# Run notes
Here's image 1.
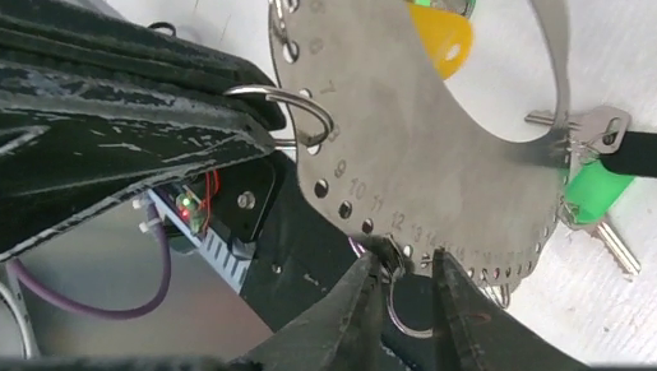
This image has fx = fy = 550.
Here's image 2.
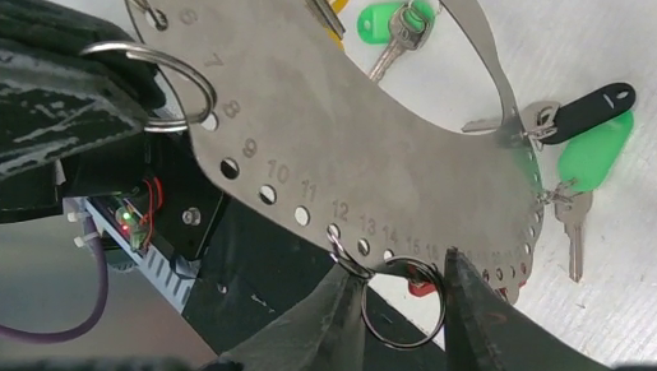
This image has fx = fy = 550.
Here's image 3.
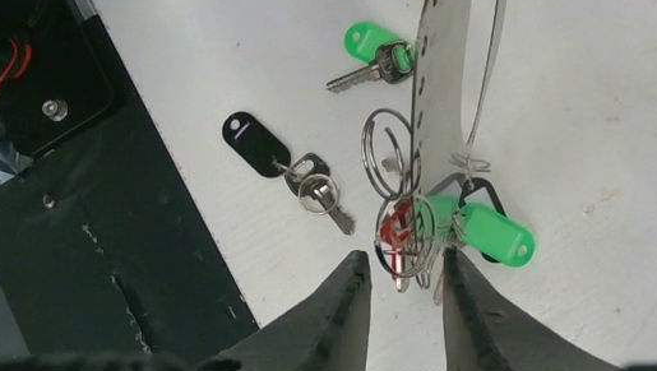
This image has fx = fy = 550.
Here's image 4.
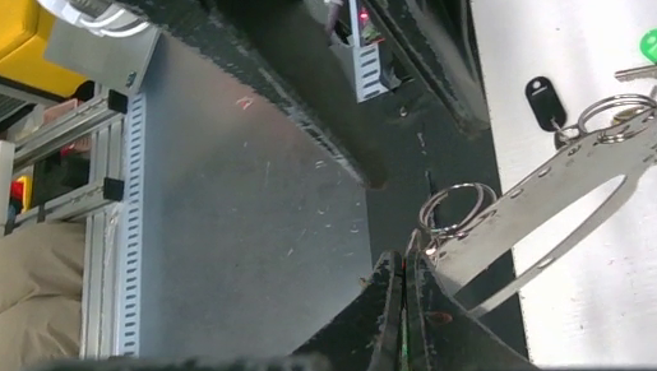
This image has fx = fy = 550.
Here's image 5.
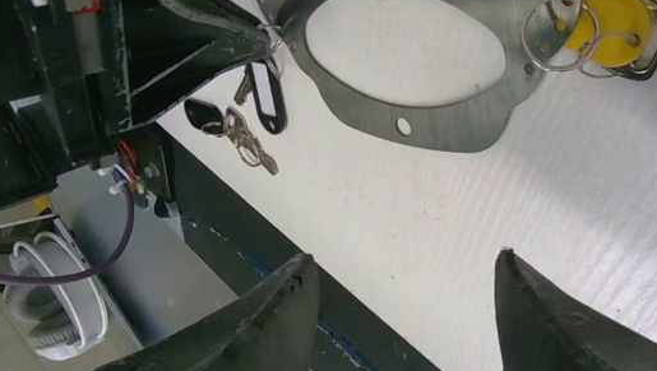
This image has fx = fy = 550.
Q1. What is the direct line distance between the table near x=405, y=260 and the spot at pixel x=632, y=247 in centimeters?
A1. 12.7

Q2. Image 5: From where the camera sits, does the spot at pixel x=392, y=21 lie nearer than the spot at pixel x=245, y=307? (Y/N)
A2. N

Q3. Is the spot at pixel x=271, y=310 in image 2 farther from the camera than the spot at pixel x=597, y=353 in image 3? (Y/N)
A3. Y

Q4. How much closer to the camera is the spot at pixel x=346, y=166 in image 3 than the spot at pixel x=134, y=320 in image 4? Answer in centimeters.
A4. 36.9

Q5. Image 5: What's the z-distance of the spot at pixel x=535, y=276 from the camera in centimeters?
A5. 11.4

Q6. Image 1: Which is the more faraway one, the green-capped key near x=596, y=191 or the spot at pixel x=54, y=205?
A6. green-capped key near x=596, y=191

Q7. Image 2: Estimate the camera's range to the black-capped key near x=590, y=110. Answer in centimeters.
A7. 24.1

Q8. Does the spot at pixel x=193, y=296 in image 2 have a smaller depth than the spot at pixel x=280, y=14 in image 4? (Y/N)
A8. N

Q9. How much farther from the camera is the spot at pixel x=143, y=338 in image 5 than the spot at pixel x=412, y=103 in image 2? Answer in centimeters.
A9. 52.7

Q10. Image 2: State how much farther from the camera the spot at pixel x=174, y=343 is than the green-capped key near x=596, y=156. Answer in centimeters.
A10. 19.7

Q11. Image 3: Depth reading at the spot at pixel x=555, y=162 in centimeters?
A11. 28.7

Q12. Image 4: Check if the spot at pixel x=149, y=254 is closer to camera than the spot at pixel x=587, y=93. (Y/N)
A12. N

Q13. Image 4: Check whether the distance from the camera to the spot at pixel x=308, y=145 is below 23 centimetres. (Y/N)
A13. N

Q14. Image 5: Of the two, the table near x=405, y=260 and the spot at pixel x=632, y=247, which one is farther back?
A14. table near x=405, y=260

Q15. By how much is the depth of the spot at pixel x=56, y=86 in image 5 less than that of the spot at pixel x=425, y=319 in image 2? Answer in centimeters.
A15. 12.4

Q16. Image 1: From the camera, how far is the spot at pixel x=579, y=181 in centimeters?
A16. 25.7

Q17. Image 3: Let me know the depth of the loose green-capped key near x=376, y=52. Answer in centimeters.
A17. 31.9

